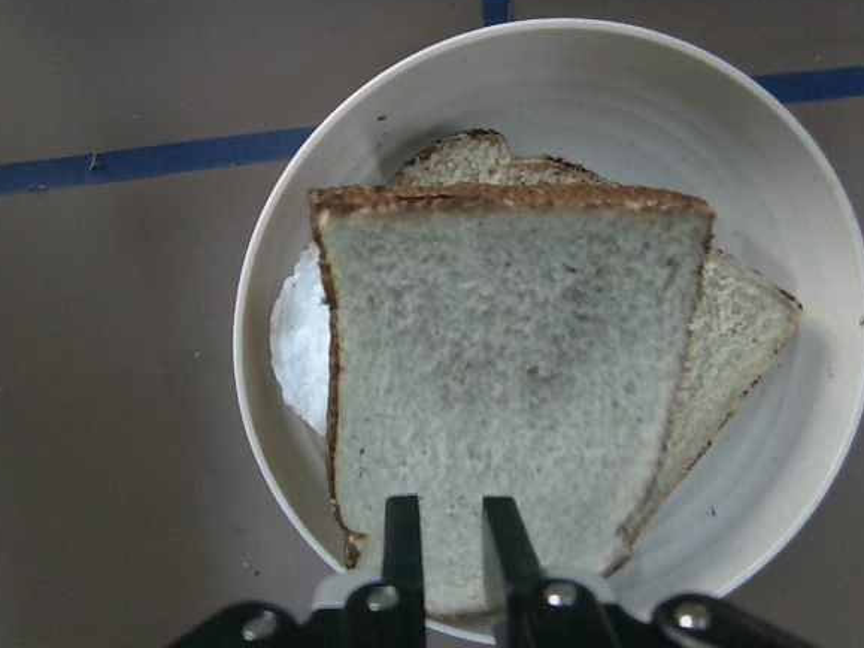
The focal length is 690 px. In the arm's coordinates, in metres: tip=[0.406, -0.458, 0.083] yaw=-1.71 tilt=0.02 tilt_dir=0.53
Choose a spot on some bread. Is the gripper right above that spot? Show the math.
Bread: pixel (506, 357)
Spot straight below the gripper: (440, 471)
Gap right in the image ≈ 0.019 m
Gap up in the image ≈ 0.035 m
Image right, in the arm's axes = (cos(yaw), sin(yaw)) = (cos(-1.71), sin(-1.71)) = (-0.139, -0.990)
Image up, in the arm's axes = (-sin(yaw), cos(yaw)) = (0.990, -0.139)
Move = gap right × image right + gap up × image up = 0.019 × (-0.139, -0.990) + 0.035 × (0.990, -0.139) = (0.032, -0.024) m
New position = tip + move = (0.406, -0.458) + (0.032, -0.024) = (0.438, -0.482) m
Distance to move = √(0.032² + (-0.024)²) = 0.040 m
Lined up (within 0.02 m)? 0.040 ≥ 0.02, so no
